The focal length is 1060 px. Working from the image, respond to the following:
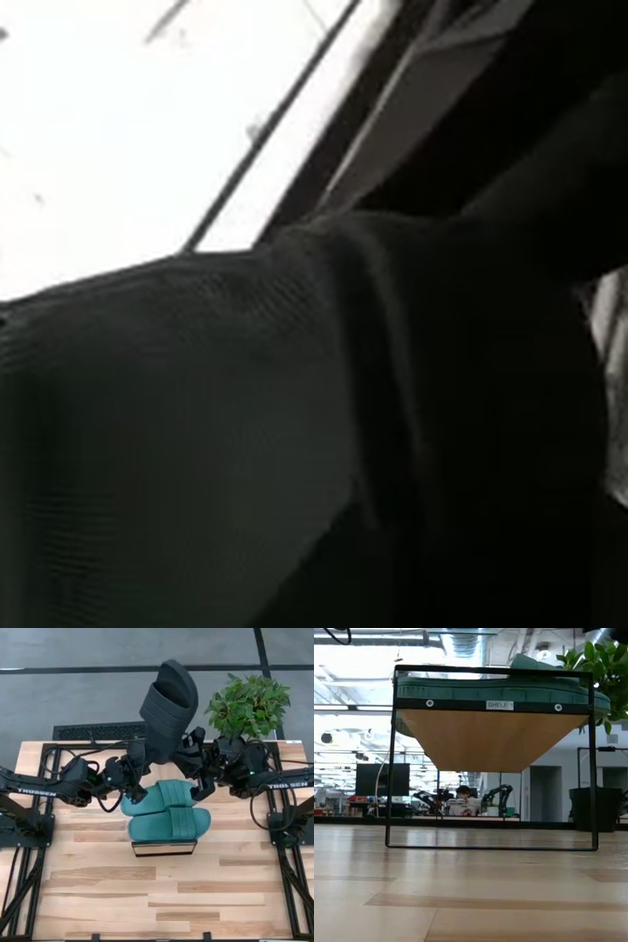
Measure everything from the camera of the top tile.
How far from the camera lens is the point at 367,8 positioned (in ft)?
7.472

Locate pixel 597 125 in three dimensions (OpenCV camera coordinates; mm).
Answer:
(31, -20, 113)

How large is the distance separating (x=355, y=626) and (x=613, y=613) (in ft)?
0.065

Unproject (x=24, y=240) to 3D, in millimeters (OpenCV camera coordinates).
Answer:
(-635, -161, 2404)

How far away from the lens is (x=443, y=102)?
114 millimetres

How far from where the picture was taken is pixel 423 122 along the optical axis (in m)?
0.116

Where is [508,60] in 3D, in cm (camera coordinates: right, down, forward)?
(2.1, -2.7, 11.2)

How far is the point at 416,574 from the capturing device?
82 mm

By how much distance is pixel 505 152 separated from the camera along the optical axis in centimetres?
11.5

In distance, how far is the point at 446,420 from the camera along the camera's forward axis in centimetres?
9.3

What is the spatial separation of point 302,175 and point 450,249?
5.995 feet

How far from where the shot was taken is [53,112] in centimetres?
254.3

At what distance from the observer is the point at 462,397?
3.72 inches

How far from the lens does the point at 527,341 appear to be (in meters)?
0.098
